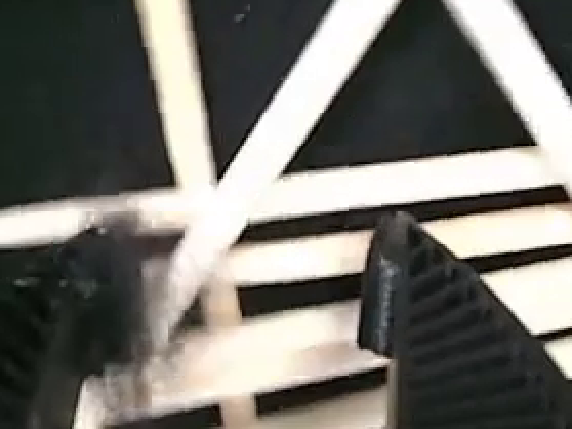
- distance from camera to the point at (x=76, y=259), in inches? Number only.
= 5
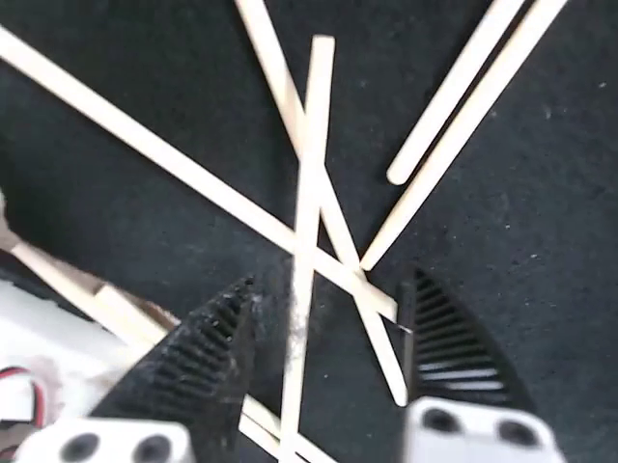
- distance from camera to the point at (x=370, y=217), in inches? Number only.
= 5
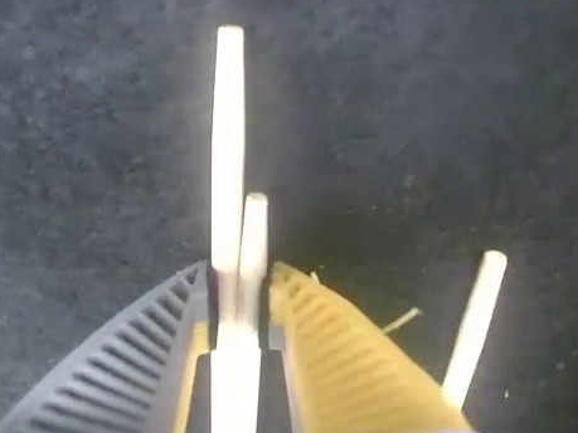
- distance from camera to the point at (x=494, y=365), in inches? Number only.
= 5
